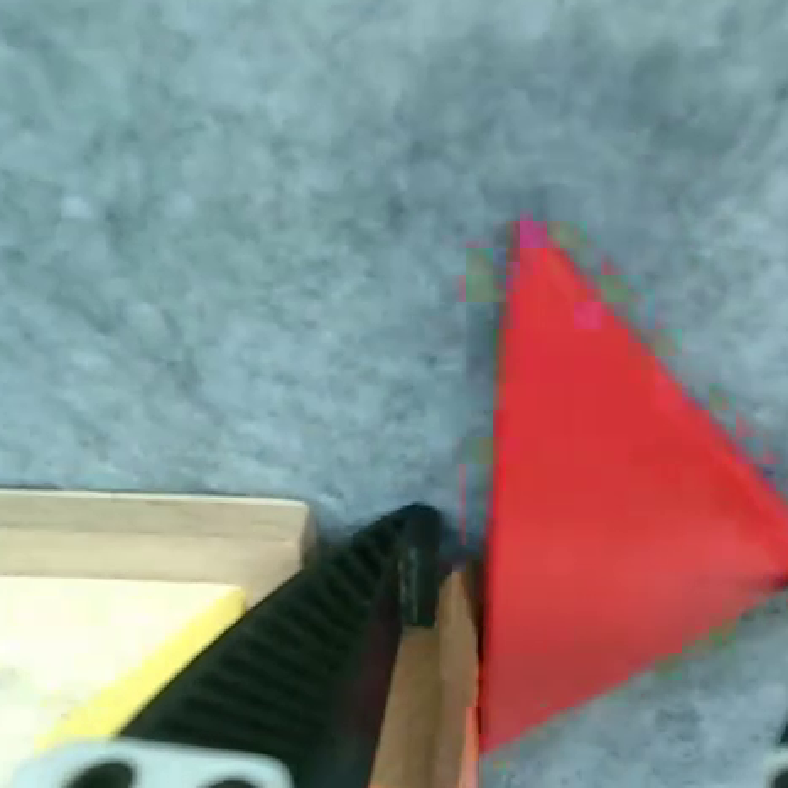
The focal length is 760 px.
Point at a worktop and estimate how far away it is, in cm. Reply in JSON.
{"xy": [181, 181], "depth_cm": 8.5}
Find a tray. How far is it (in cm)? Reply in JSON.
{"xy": [113, 515], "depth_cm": 10.8}
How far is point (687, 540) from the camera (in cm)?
10.5
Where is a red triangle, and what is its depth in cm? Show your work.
Location: (618, 468)
Edges: (493, 484), (783, 502)
Span in the image = sqrt((783 - 493)**2 + (502 - 484)**2) = 291 px
Actual span ~ 4.0 cm
Depth = focal length * actual span / span in the image = 760 * 4.0 / 291 = 10.4 cm
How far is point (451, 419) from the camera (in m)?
0.10
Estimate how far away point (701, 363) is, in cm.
9.6
